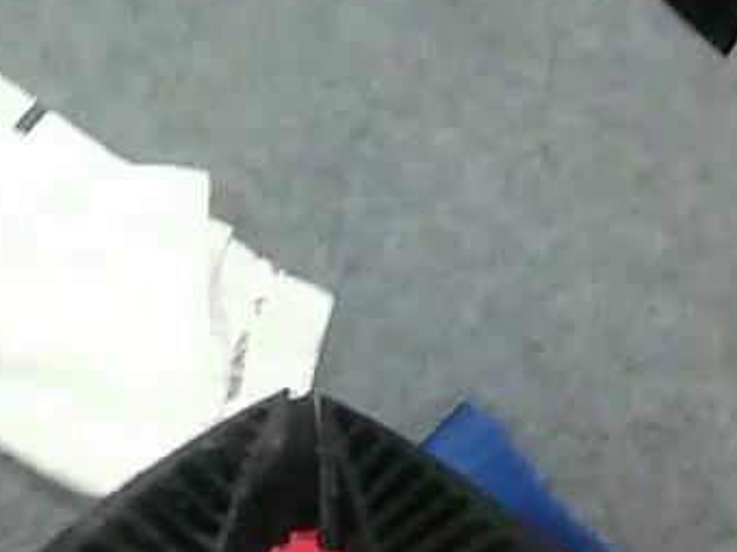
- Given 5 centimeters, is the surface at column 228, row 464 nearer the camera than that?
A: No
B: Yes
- A
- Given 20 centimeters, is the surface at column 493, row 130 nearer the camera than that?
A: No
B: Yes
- A
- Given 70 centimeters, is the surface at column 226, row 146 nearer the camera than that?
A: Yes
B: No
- A
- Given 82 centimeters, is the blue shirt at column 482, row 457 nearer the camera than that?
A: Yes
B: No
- A
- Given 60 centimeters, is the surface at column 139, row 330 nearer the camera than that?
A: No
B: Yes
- B
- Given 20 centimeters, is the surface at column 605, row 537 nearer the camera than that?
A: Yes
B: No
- B
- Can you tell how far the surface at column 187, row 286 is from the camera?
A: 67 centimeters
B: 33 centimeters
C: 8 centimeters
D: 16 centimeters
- B
